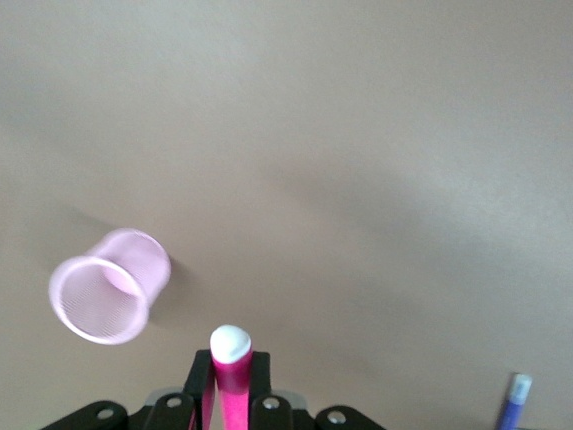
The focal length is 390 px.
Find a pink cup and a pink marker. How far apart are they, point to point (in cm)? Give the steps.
Pink cup: pixel (103, 290), depth ≈ 43.7 cm
Pink marker: pixel (231, 350), depth ≈ 14.0 cm
Difference in the image plane ≈ 16.4 cm
Depth difference = 43.7 − 14.0 = 29.7 cm
Distance = √(difference in the image plane² + depth difference²) = √(16.4² + 29.7²) = 33.9 cm
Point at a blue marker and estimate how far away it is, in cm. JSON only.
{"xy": [520, 385], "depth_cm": 46.5}
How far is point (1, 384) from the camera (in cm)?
52.8
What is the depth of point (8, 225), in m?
0.45
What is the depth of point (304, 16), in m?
0.36
